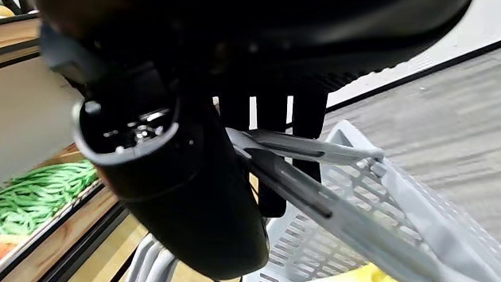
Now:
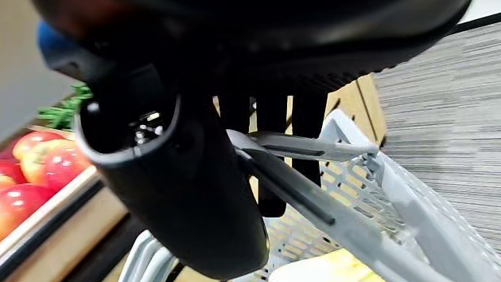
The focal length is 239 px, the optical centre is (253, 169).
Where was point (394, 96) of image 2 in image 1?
hidden
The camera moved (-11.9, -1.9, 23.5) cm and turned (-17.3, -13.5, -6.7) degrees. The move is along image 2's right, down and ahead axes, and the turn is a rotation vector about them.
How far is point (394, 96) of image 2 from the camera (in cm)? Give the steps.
Same point in image 1: hidden, so can't triangulate
Depth by eye ~ 116.2 cm
